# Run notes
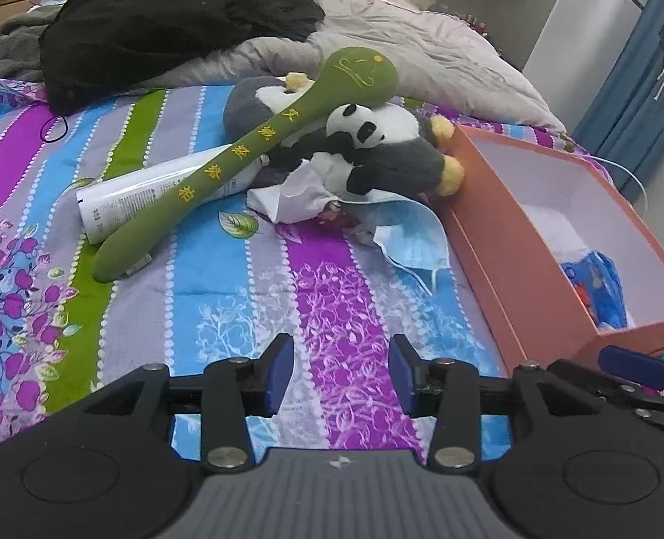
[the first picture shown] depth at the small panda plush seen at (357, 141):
40.2 cm
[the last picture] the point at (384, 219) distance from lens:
43.1 cm
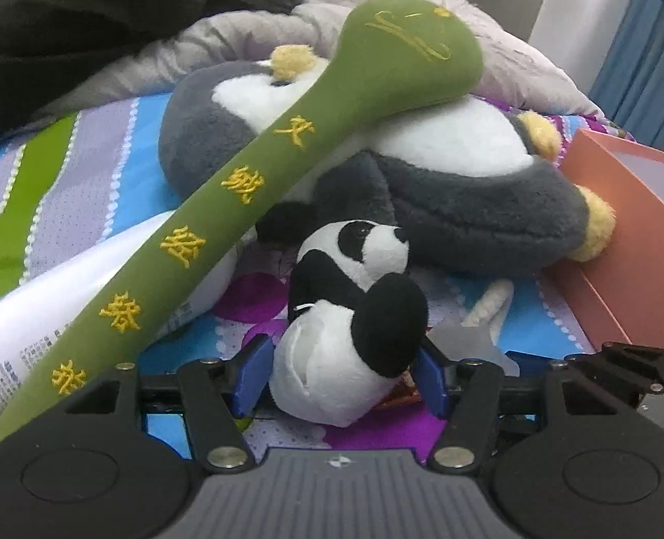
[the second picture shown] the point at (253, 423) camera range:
17.2 cm
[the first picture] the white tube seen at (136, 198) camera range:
34.7 cm
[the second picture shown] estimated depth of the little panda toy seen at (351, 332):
14.5 cm
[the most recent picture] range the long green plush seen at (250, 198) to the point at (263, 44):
28.6 cm
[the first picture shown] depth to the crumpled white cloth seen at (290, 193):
37.5 cm
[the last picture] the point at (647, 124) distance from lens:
150.6 cm
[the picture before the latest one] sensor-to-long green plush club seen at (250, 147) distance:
38.7 cm
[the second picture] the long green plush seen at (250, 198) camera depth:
16.0 cm
